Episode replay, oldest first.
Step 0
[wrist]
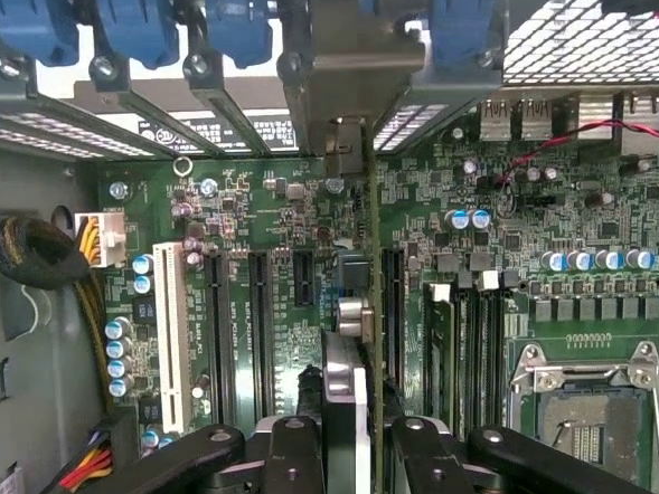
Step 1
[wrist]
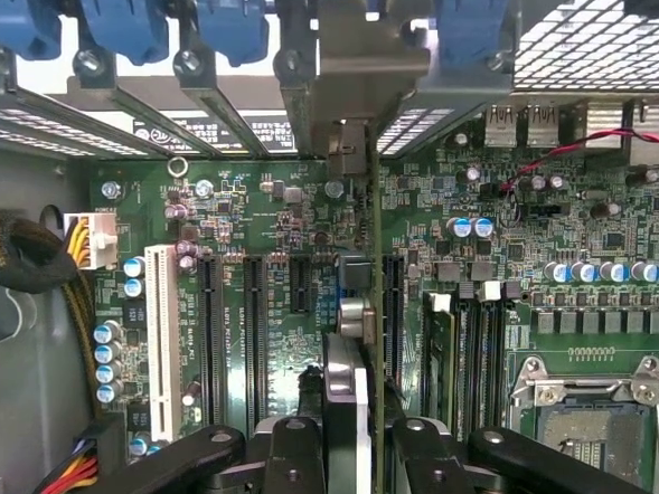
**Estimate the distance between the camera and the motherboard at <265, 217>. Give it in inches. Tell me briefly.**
Somewhere near 7.8 in.

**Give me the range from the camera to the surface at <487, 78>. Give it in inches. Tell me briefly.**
3.5 in from the camera.

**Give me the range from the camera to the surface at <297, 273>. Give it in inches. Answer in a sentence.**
I'd estimate 7.7 in.

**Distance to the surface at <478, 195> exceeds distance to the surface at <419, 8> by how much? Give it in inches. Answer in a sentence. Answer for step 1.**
The surface at <478, 195> sits 4.6 in further back.

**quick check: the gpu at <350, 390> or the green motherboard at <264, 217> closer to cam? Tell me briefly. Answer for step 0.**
The gpu.

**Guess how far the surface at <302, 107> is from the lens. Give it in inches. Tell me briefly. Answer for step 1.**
Around 4.5 in.

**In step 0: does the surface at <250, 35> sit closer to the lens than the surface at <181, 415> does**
yes

